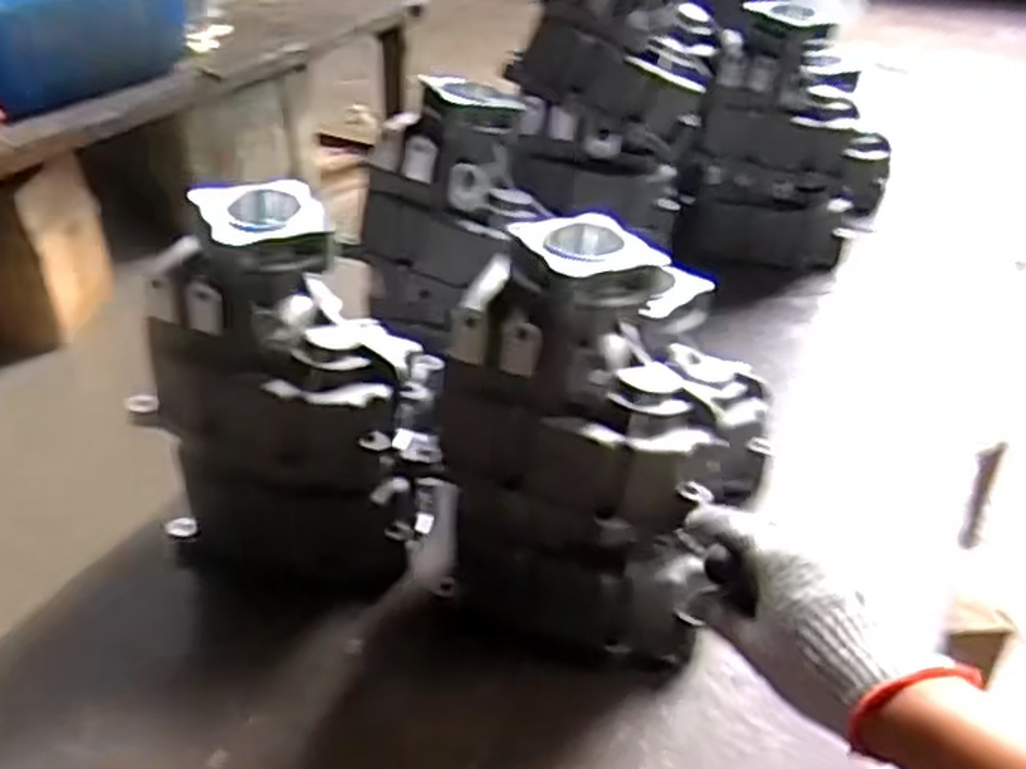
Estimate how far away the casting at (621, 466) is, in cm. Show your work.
Edge pixels: (602, 215), (605, 655)
Real size ≈ 34.4 cm
Size in pixels = √((605 - 602)² + (655 - 215)²) = 440 px
Focal length ≈ 960 px
Depth = focal length × real size / size in pixels = 960 × 34.4 / 440 = 75.1 cm
